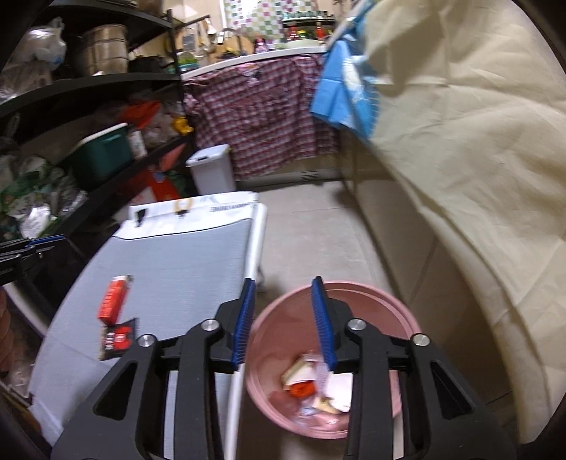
Checking the surface at <359, 80> against the surface at <241, 123>, the farther from the camera turns out to be the surface at <241, 123>.
Checking the surface at <175, 183> against the surface at <309, 170>, the farther from the camera turns out to be the surface at <309, 170>.
Checking the surface at <300, 339> against the surface at <204, 180>, the farther from the camera turns out to be the surface at <204, 180>.
Relative to the camera, the surface at <399, 204> sits at a depth of 19 inches.
The surface at <241, 123> and the surface at <359, 80> sit about 31 inches from each other.
